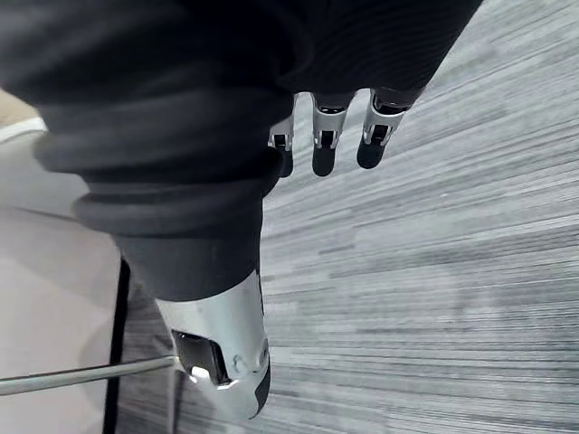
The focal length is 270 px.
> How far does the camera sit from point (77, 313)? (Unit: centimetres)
It's about 110.8 centimetres away.
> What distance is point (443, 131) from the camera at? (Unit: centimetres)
55.9 centimetres, roughly.
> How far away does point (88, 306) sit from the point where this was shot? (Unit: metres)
Estimated at 1.147 metres.
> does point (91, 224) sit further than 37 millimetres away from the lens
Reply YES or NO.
YES.
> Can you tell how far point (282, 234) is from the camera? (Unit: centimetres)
Close to 76.6 centimetres.
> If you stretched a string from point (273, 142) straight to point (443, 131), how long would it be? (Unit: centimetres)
I get 54.4 centimetres.
